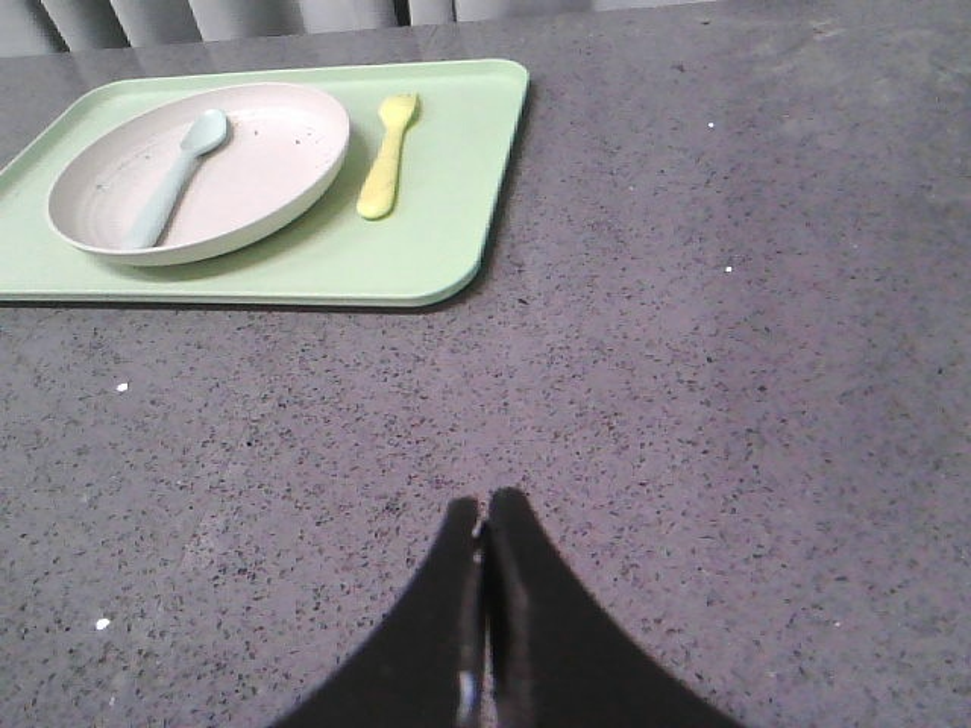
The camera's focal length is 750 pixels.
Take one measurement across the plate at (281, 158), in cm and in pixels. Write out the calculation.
Physical span: about 19.0 cm
Opposite edges: (52, 226), (350, 127)
Span in pixels = sqrt((350 - 52)^2 + (226 - 127)^2) = 314 px
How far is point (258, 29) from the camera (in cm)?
72.1
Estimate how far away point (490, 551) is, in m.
0.093
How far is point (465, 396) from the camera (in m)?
0.351
